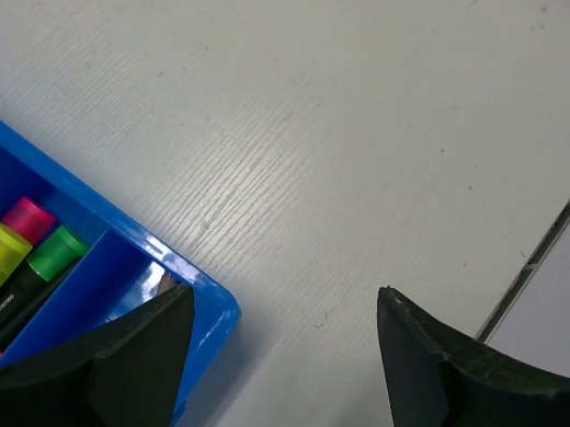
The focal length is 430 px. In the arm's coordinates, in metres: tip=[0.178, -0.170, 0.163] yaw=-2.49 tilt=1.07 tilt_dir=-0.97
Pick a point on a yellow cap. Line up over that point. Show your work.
Yellow cap: at (1, 250)
Going straight down, the gripper lands at: (272, 312)
Gap right in the picture: about -0.170 m
Gap up in the picture: about 0.035 m
Picture right, in the arm's axes = (cos(yaw), sin(yaw)) = (cos(-2.49), sin(-2.49)) = (-0.795, -0.606)
Picture up, in the arm's axes = (-sin(yaw), cos(yaw)) = (0.606, -0.795)
Move = gap right * picture right + gap up * picture up = -0.170 * (-0.795, -0.606) + 0.035 * (0.606, -0.795) = (0.156, 0.075) m
New position = tip + move = (0.178, -0.170) + (0.156, 0.075) = (0.334, -0.095) m
Distance to move = sqrt(0.156^2 + 0.075^2) = 0.173 m
Lined up already (within 0.02 m)? 0.173 >= 0.02, so no
